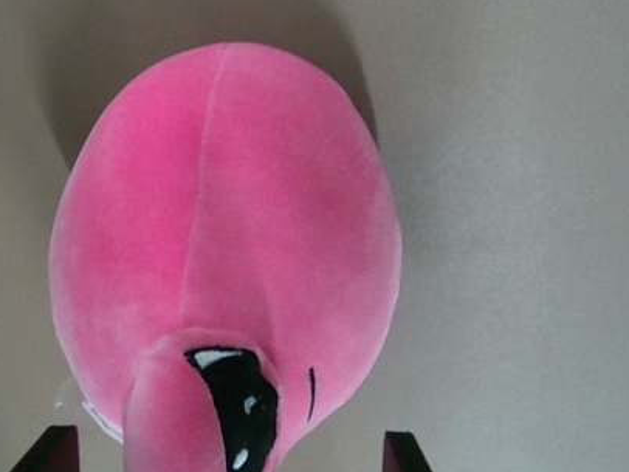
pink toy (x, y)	(x=216, y=226)
